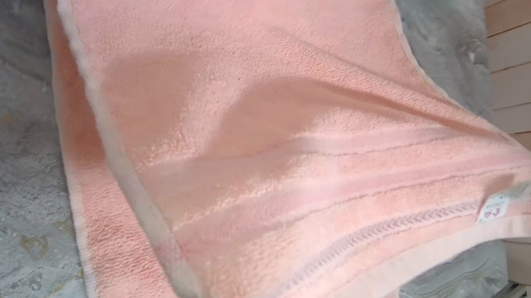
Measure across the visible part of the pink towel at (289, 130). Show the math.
Actual span ≈ 30.4 cm
Edges: (66, 172), (452, 100)
Apparent span = √((452 − 66)² + (172 − 100)²) = 393 px
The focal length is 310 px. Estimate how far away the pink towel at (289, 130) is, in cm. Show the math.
Depth = focal length × actual span / apparent span = 310 × 30.4 / 393 = 24.0 cm
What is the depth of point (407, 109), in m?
0.229
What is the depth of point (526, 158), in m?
0.247
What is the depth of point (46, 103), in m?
0.197
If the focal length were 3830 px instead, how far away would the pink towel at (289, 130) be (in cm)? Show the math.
Depth = focal length × actual span / apparent span = 3830 × 30.4 / 393 = 296.3 cm
